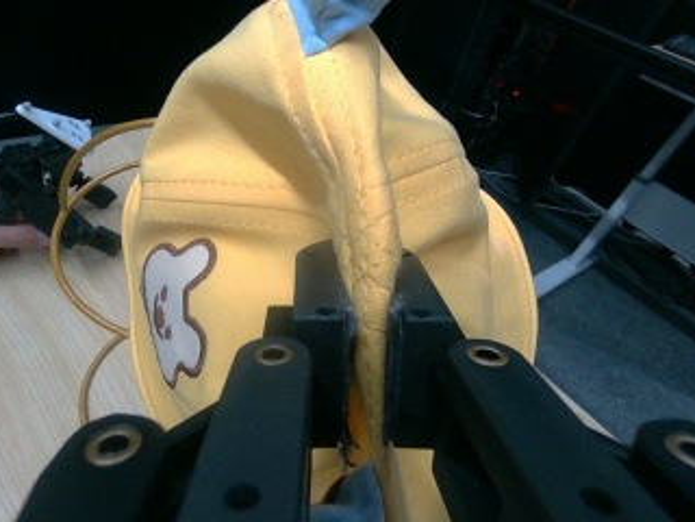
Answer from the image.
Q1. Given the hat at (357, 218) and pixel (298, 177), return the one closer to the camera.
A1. the hat at (357, 218)

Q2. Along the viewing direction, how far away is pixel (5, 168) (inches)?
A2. 15.3 in

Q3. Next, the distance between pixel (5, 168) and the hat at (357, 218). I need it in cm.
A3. 43.0 cm

